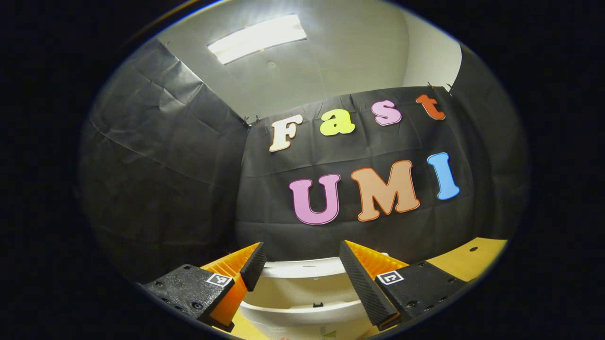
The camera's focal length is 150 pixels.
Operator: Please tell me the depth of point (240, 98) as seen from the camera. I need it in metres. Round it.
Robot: It's about 1.89m away.
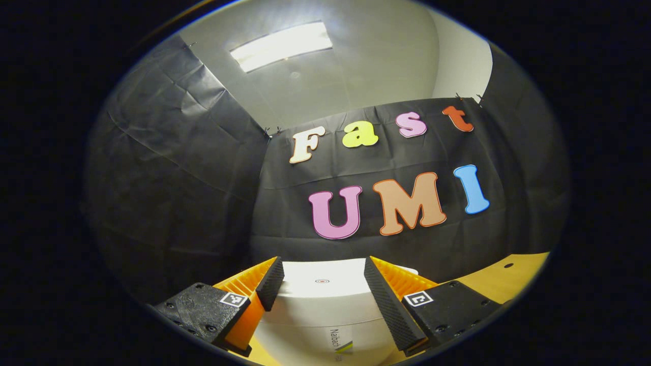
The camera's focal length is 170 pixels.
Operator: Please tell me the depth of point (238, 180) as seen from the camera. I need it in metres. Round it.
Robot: It's about 0.89m away.
